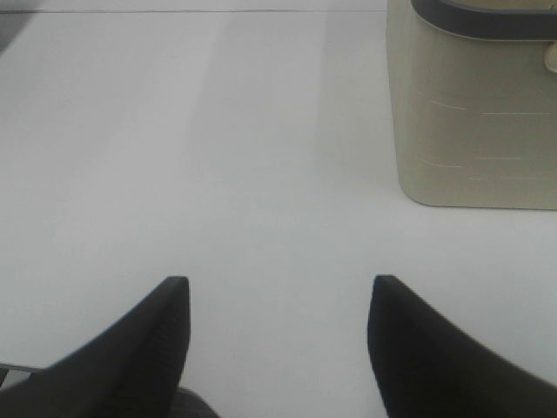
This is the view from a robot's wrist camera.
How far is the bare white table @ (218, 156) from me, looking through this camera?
19.6 in.

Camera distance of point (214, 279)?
15.9 in.

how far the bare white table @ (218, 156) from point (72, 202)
6.4 in.

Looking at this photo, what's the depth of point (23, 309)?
15.8 in.

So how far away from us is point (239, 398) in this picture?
13.4 in.

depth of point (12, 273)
16.7 in.

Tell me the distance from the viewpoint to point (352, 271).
15.7 in.

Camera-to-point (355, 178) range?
18.3 in.

